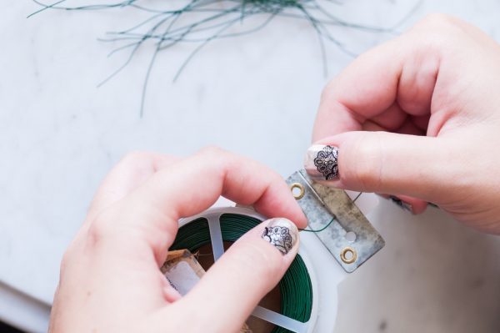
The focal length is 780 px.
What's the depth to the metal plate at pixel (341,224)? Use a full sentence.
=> Seen from the camera, the metal plate at pixel (341,224) lies at a depth of 11.8in.
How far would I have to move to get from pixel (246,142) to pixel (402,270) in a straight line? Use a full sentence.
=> The distance separating pixel (246,142) and pixel (402,270) is roughly 3.3in.
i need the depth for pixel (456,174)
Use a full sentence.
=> Pixel (456,174) is at a depth of 10.3in.
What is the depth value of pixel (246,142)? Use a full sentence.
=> Pixel (246,142) has a depth from the camera of 13.0in.
